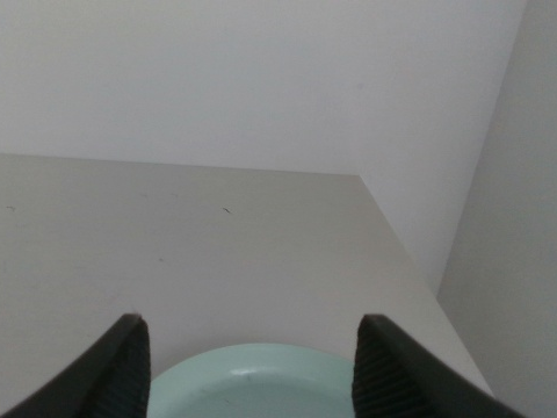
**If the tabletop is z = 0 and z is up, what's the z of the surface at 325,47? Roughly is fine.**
~153 mm

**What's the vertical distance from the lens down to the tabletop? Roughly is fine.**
~245 mm

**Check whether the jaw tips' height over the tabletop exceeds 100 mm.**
yes

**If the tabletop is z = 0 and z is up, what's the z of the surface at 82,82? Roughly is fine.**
~96 mm

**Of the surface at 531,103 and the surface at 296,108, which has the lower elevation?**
the surface at 296,108

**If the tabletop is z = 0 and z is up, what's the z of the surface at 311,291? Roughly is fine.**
~0 mm

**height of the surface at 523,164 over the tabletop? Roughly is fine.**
~57 mm

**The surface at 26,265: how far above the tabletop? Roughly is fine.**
~0 mm

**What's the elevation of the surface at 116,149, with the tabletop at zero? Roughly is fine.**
~16 mm

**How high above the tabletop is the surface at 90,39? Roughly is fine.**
~145 mm

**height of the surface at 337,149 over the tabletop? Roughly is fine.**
~33 mm

